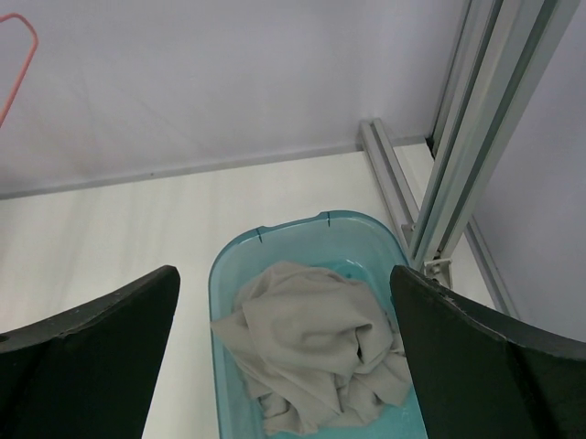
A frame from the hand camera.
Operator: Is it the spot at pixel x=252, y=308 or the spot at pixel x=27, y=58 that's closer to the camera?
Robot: the spot at pixel x=252, y=308
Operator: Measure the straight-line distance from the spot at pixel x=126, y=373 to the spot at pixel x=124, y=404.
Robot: 0.9 cm
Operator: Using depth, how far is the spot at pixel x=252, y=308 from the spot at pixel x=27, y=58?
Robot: 48.1 cm
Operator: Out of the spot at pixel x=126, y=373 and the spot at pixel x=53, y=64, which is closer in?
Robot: the spot at pixel x=126, y=373
